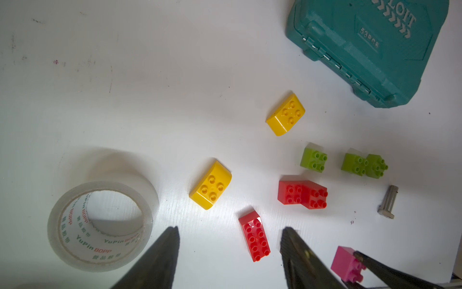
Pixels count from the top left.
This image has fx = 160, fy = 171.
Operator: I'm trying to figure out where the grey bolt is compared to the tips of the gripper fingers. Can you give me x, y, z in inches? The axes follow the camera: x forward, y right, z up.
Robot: (9.5, 13.0, -2.4)
